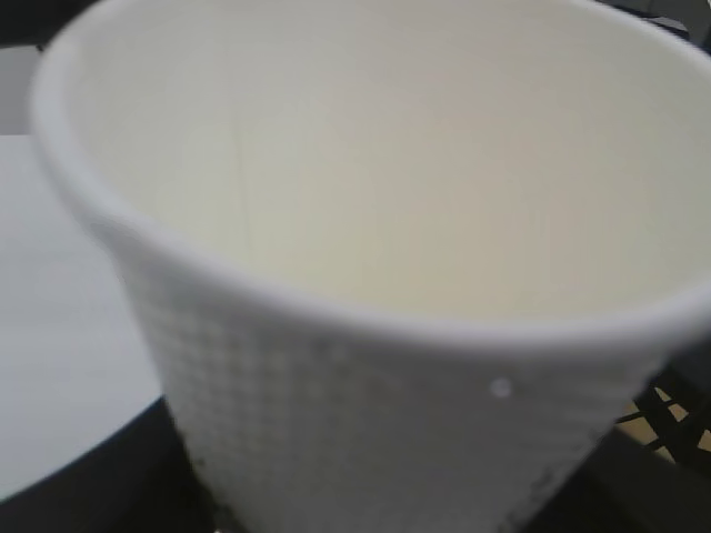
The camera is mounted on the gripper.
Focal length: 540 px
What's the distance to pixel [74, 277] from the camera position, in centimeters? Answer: 43.4
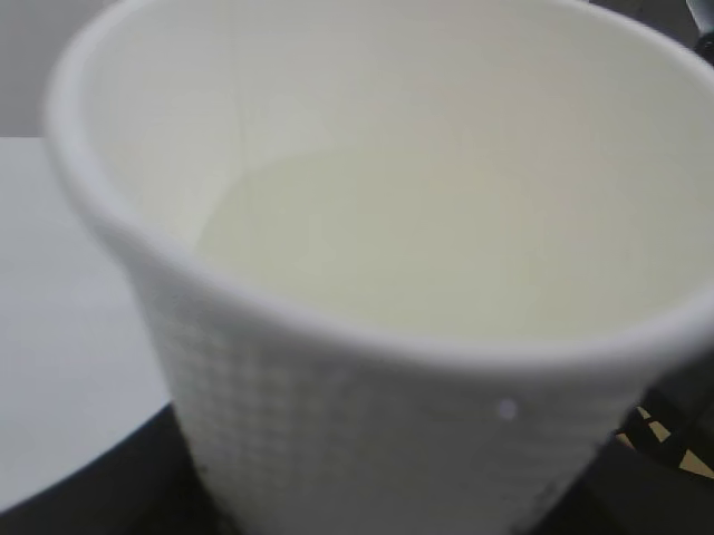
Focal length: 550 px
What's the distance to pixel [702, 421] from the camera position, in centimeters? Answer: 34.7
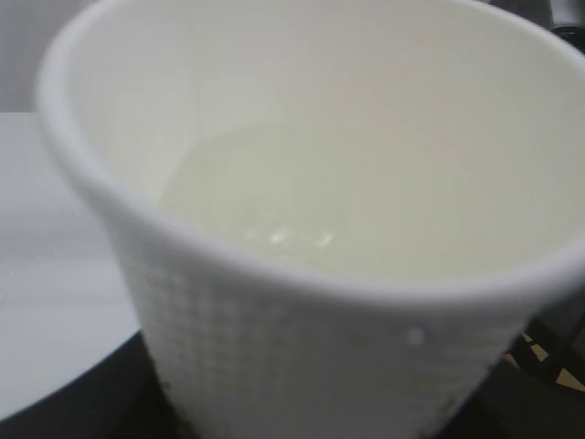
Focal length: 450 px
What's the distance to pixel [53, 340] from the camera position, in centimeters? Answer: 32.5
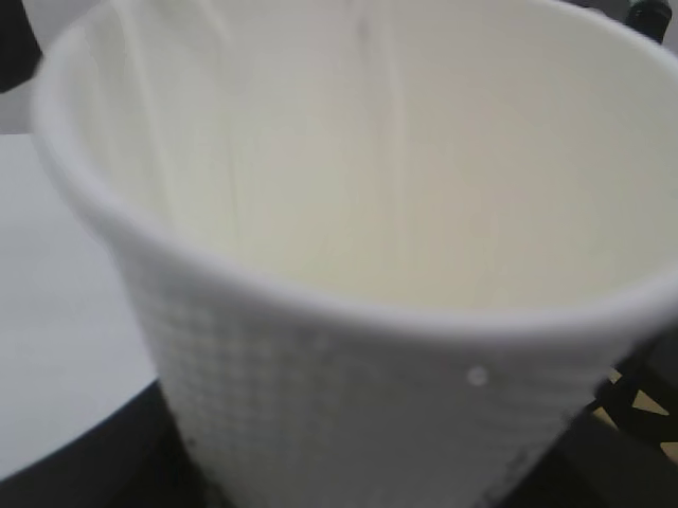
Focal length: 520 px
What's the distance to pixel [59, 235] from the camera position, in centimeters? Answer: 46.6
